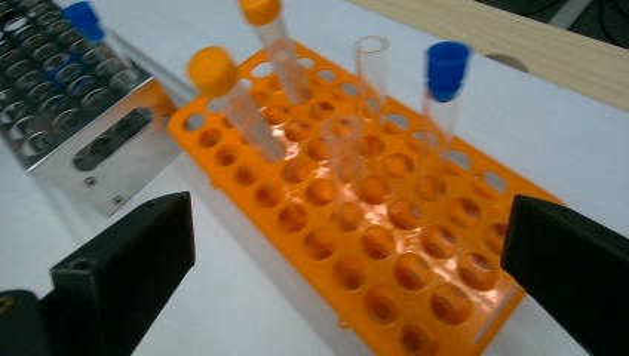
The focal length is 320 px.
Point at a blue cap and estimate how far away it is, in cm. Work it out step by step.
Location: (448, 54)
Endpoints: (448, 42), (448, 100)
Apparent size = 100 − 42 = 58 px
Actual size ≈ 2.2 cm
Distance from the camera = focal length × actual size / apparent size = 320 × 2.2 / 58 = 12.1 cm
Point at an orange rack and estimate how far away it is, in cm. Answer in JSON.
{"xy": [398, 257], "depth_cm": 16.7}
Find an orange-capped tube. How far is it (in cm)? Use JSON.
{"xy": [212, 73], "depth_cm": 13.5}
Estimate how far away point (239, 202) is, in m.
0.20
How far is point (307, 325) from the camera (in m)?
0.20
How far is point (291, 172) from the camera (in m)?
0.20
